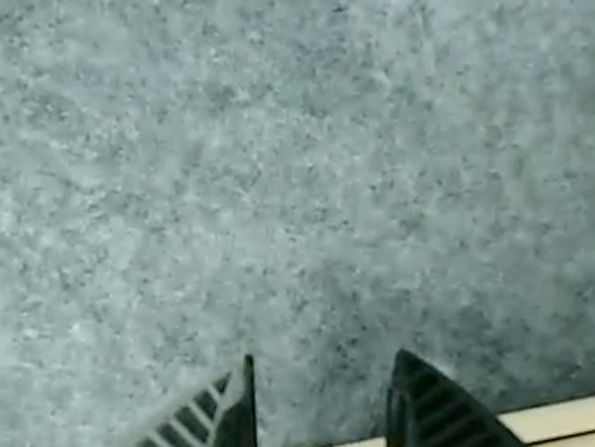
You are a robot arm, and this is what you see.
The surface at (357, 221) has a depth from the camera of 5.7 inches.
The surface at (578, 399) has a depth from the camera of 5.5 inches.
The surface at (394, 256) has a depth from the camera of 5.7 inches.
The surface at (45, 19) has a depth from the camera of 6.1 inches.
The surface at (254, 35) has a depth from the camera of 5.9 inches.
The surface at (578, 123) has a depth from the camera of 5.6 inches.
